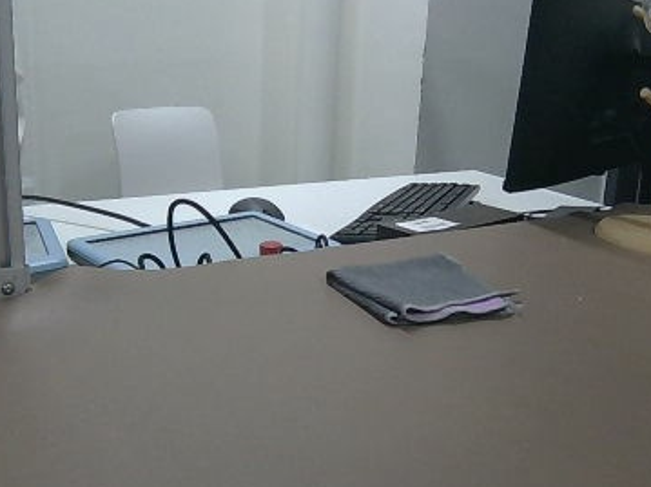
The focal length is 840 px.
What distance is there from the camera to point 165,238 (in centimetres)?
110.1

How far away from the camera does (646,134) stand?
1190 mm

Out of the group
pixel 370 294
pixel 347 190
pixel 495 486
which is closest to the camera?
pixel 495 486

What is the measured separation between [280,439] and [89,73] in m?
2.307

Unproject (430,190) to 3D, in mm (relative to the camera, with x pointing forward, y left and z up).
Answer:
(1503, -188, 94)

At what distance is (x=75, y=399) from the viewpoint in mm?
500

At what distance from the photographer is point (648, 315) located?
698 mm

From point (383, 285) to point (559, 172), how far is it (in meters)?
0.467

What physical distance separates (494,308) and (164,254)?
49.3 centimetres

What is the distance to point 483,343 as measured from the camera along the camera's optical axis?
620 millimetres

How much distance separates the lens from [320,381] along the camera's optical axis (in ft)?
1.781

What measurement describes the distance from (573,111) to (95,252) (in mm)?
619

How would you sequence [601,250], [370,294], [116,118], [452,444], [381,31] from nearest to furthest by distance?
1. [452,444]
2. [370,294]
3. [601,250]
4. [116,118]
5. [381,31]

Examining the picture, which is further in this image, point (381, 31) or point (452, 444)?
point (381, 31)

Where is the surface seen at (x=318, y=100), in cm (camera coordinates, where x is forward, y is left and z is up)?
(278.7, 2.3, 46.9)

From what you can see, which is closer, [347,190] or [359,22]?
[347,190]

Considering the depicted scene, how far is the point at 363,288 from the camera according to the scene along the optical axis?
2.273ft

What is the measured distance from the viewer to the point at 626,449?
0.472 metres

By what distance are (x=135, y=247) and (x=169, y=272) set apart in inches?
13.10

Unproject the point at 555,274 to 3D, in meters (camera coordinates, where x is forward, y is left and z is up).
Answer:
(0.798, -0.220, -0.029)

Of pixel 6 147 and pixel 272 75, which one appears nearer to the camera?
pixel 6 147

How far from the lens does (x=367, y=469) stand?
0.439 m

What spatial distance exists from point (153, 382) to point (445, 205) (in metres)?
0.906
